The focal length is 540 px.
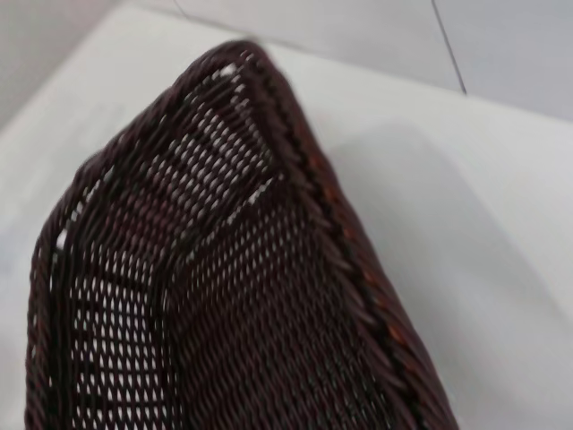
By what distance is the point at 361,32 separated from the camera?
18.09 inches

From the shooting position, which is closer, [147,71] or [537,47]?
[537,47]

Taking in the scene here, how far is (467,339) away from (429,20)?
0.22 m

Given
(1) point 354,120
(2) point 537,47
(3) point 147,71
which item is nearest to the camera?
(2) point 537,47

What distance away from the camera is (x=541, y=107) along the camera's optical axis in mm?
371

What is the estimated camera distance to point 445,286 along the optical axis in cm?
35.5

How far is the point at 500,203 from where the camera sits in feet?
1.19

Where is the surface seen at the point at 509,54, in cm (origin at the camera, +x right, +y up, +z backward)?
(14.0, 10.4, -35.2)

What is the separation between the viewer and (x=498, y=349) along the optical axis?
12.48 inches

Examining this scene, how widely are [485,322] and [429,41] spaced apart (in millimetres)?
207

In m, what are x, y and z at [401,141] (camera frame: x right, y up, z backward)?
(0.088, 0.060, -0.440)

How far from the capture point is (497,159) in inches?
15.00

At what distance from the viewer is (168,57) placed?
2.244ft

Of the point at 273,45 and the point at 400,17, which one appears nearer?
the point at 400,17

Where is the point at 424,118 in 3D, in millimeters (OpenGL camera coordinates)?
(107, 79, -440)

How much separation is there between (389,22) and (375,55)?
0.183 feet

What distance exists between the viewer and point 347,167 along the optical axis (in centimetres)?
45.5

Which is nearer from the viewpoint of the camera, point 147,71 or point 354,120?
point 354,120

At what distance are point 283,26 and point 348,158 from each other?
0.575 feet

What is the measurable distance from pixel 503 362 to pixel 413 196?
5.49 inches

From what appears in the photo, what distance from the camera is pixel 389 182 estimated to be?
0.43 metres

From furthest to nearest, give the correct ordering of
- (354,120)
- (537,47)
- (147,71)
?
(147,71)
(354,120)
(537,47)

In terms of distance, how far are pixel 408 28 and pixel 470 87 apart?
0.210 ft
